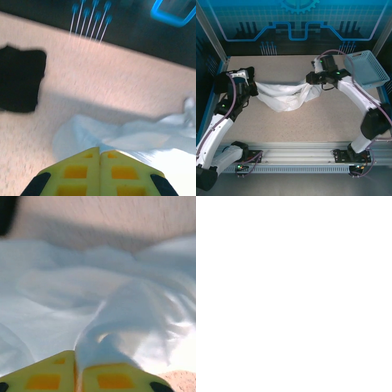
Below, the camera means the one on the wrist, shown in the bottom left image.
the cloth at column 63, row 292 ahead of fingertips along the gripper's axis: 21.8 cm
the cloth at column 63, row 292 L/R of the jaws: left
